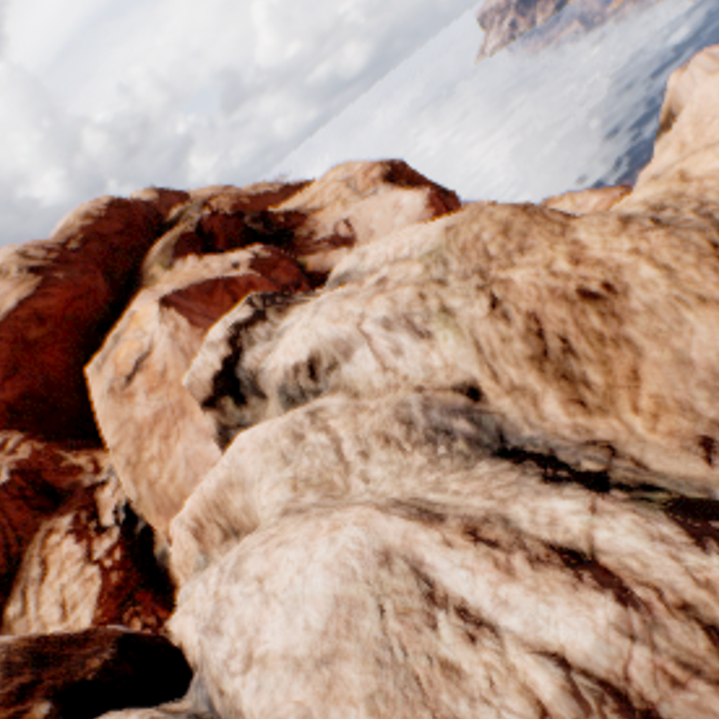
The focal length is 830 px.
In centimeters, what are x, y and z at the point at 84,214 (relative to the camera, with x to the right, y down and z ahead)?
(-1593, -772, 5177)

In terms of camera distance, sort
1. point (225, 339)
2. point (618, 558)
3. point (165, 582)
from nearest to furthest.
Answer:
1. point (618, 558)
2. point (225, 339)
3. point (165, 582)

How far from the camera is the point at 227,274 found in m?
43.0

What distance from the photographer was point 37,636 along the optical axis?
5.65 m

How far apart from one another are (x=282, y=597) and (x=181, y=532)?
5165mm

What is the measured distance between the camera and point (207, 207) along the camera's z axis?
54.9 meters

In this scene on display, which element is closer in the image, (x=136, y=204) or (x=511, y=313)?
(x=511, y=313)

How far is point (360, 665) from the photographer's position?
3.10 m

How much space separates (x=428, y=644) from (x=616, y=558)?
2.62ft

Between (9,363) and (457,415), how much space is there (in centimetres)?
4124

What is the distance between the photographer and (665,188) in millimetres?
5543

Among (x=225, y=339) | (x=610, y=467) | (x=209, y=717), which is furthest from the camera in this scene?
(x=225, y=339)

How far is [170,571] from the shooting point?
35393mm

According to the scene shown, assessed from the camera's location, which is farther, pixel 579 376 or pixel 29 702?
pixel 29 702

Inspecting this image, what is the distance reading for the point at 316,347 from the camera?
5.60 meters

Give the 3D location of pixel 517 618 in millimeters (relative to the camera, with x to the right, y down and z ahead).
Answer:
(600, 992, 3027)

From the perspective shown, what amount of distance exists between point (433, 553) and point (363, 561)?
12.3 inches

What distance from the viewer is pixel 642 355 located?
410cm

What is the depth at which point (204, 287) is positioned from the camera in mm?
38179

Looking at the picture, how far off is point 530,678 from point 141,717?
2.72 meters

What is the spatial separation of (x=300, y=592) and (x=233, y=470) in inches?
86.7

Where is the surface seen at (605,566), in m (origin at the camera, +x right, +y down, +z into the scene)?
(0.95, 0.80, 3.09)

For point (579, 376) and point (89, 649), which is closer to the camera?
point (579, 376)
